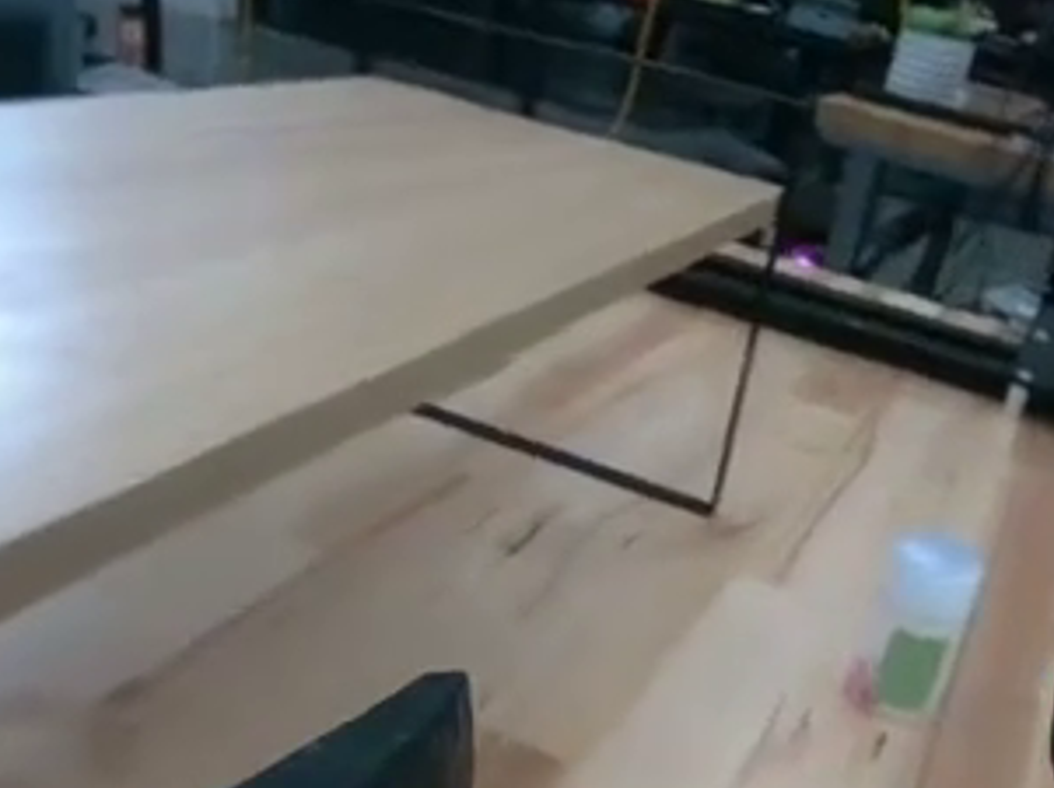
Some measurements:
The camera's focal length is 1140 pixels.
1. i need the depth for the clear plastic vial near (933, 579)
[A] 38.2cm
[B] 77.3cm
A
